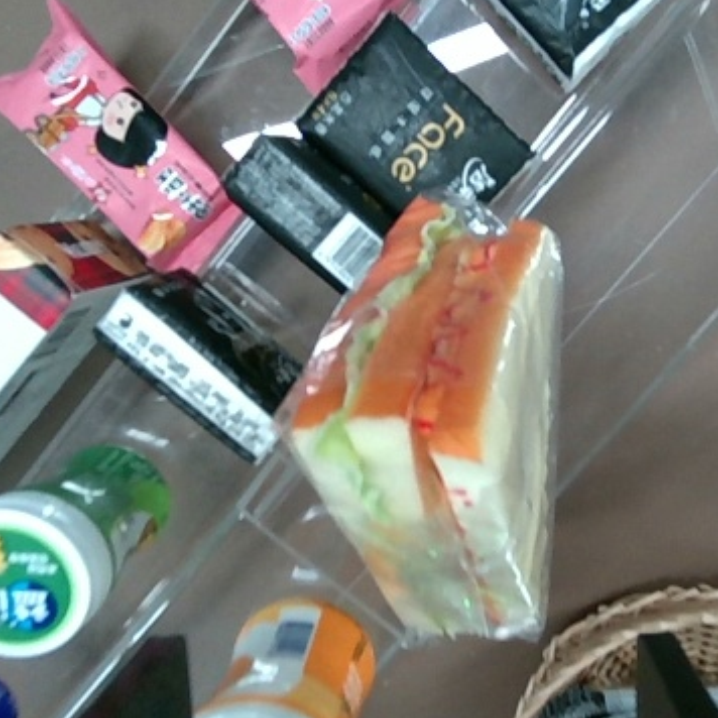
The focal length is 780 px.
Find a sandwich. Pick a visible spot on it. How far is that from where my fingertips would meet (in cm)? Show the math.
Where the fingertips would meet: at (420, 643), depth ≈ 15.5 cm
Sandwich: at (442, 428), depth ≈ 16.0 cm
Ahead = object depth − fingertip depth = 16.0 − 15.5 = 0.5 cm
Right of the fingertips ≈ 0.4 cm
Down from the fingertips ≈ -4.3 cm
Distance = √(ahead² + right² + down²) = √(0.5² + 0.4² + (-4.3)²) = 4.3 cm
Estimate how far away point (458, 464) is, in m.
0.162
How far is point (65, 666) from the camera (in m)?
0.410
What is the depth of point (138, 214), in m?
0.338
